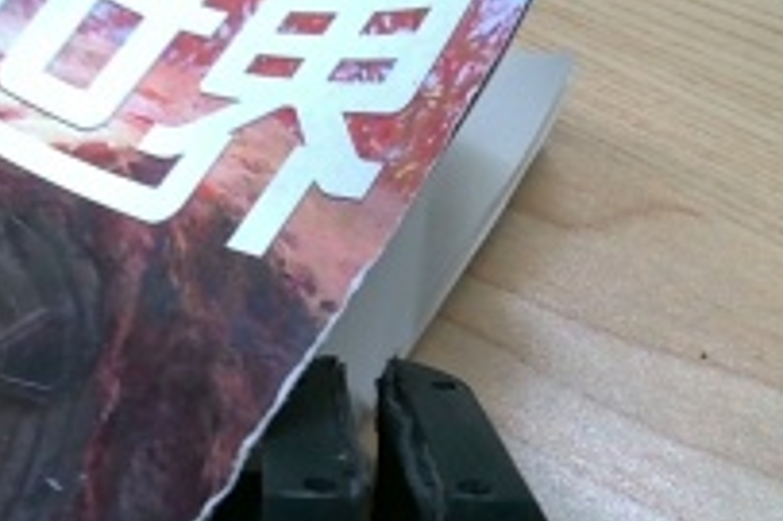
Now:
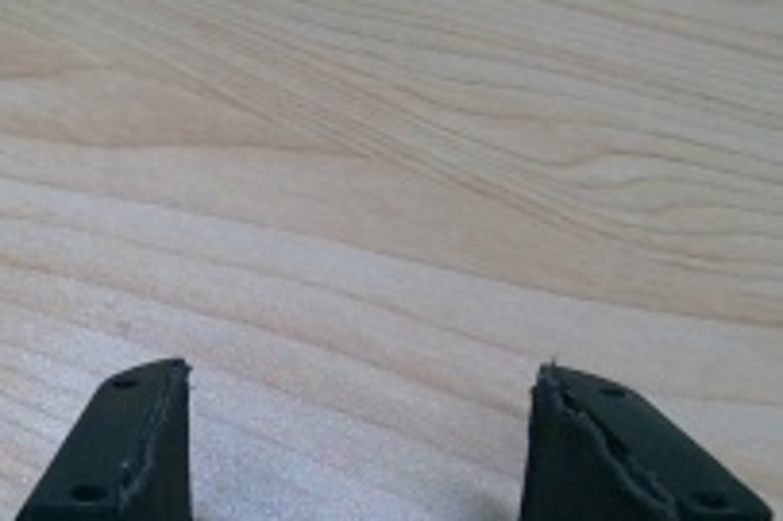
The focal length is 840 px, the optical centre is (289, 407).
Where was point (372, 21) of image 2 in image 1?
out of view
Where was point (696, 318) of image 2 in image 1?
out of view
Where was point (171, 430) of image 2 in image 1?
on the gripper
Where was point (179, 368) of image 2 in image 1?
on the gripper
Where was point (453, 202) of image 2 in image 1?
out of view
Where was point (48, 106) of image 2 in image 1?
out of view
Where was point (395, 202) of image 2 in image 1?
out of view
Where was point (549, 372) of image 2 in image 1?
on the gripper
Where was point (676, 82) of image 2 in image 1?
out of view
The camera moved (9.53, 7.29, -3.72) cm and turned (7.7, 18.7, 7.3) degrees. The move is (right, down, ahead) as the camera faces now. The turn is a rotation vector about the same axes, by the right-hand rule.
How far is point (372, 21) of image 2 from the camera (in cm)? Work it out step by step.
Same point in image 1: out of view, so can't triangulate
Depth ≈ 17.4 cm
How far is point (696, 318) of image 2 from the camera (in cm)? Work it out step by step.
Same point in image 1: out of view, so can't triangulate
Depth ≈ 13.2 cm
